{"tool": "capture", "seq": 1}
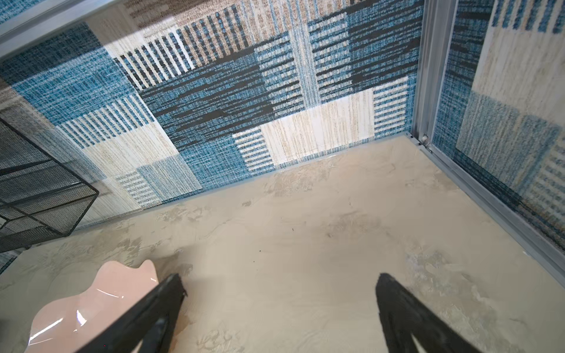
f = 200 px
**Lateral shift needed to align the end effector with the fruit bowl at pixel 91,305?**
Left 30.5 cm.

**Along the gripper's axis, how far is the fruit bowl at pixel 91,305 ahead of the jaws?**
Approximately 14.2 cm.

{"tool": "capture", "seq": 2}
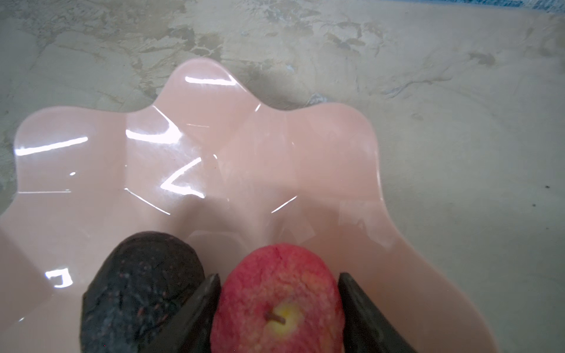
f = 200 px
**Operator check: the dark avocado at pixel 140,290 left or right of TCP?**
Left.

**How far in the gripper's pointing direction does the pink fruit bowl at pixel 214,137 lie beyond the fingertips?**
Approximately 7.4 cm.

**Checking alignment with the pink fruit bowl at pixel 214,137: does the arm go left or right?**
Left.

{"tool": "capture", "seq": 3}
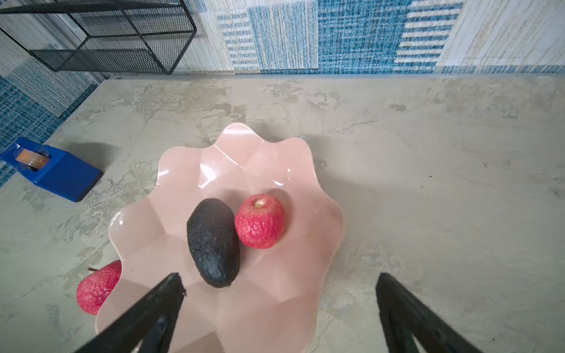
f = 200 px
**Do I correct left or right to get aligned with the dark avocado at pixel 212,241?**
Left.

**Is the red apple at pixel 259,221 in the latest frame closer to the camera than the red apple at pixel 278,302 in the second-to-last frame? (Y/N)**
N.

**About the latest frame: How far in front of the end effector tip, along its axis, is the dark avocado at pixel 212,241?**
Approximately 9.2 cm.

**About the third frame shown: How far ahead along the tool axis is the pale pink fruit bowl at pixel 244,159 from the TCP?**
Approximately 19.5 cm.

